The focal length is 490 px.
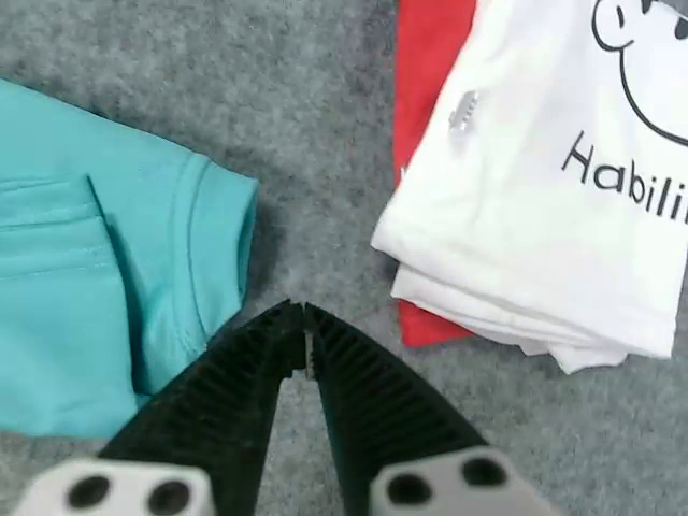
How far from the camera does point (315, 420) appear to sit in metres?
0.222

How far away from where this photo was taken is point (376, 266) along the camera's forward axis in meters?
0.220

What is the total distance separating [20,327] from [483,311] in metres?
0.170

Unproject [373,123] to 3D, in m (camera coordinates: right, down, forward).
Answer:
(0.015, -0.056, 0.212)

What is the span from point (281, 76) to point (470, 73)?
0.076 metres

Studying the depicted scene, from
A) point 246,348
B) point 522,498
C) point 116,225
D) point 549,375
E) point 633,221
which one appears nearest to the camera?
point 522,498

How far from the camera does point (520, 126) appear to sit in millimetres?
190

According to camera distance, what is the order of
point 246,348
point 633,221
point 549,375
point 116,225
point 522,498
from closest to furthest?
point 522,498
point 246,348
point 116,225
point 633,221
point 549,375

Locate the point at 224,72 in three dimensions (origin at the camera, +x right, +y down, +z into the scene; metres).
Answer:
(-0.045, -0.072, 0.196)

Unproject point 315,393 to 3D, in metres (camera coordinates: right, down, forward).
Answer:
(-0.010, 0.064, 0.220)

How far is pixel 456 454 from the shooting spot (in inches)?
3.22

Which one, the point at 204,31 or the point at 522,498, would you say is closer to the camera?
the point at 522,498

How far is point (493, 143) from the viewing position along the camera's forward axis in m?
0.181

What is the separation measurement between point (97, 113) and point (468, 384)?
20.3cm

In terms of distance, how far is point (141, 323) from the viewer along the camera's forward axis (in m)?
0.180

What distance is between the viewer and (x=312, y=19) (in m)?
0.201

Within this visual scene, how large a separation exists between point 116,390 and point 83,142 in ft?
0.292

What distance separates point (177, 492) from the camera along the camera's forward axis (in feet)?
0.242

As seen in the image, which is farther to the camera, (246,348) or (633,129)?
(633,129)

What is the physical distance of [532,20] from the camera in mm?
189

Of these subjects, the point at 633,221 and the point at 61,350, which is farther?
the point at 633,221

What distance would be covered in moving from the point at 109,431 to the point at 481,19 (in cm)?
20.3

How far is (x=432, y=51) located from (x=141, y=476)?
0.550 feet
